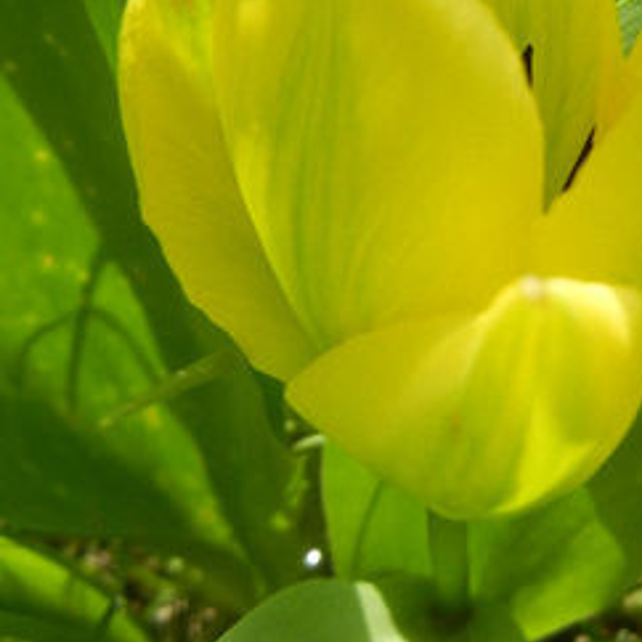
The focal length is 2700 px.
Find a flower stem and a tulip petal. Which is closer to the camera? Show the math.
Flower stem: at (449, 563), depth ≈ 27.2 cm
Tulip petal: at (192, 107), depth ≈ 24.4 cm
Depths: 24.4 < 27.2
Answer: tulip petal
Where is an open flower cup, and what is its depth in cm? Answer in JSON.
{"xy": [433, 157], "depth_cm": 22.5}
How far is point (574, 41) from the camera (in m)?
0.250
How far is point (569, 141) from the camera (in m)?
0.254
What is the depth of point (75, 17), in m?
0.288
